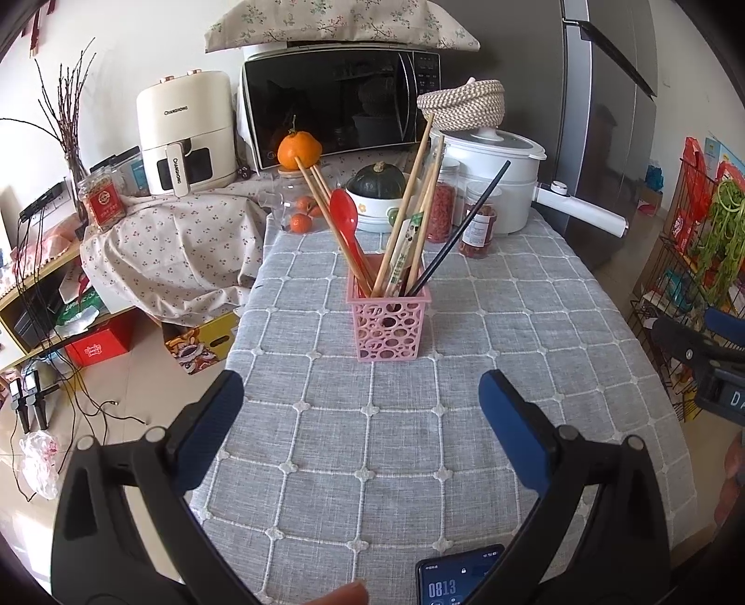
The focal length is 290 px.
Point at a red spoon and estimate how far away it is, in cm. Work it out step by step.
Pixel: (342, 209)
Opposite edges: (336, 189), (361, 267)
Size in the image = √((361 - 336)² + (267 - 189)²) = 82 px
True size ≈ 8.2 cm
Distance from the camera = focal length · true size / size in the image = 290 · 8.2 / 82 = 29.0 cm
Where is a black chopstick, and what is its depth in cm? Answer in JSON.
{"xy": [433, 265], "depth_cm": 25.4}
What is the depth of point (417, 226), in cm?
26.9
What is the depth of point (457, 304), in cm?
38.1
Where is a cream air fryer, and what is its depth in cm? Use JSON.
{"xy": [185, 114], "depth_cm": 42.7}
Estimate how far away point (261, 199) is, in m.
0.588
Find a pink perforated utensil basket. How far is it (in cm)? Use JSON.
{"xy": [389, 326], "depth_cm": 28.3}
